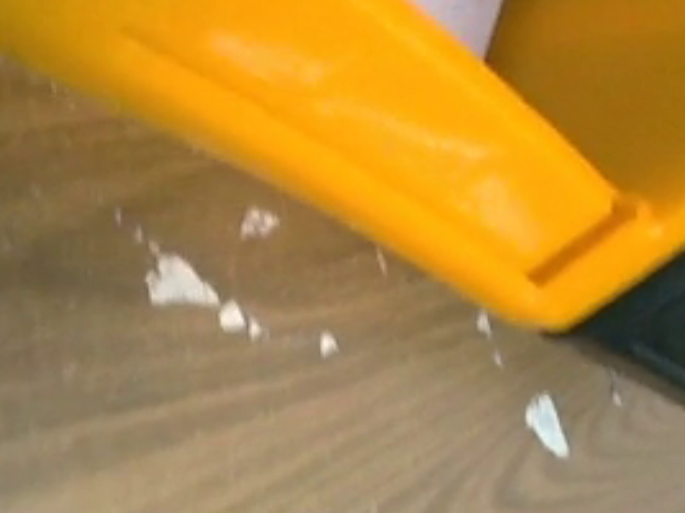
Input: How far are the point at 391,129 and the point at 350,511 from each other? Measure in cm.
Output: 8.3
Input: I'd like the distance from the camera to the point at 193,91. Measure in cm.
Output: 10.7
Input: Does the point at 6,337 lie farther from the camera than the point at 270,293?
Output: no
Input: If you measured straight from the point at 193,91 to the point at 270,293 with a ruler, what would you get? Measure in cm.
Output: 6.3
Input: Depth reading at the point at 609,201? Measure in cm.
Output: 15.3
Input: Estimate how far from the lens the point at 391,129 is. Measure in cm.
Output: 12.4
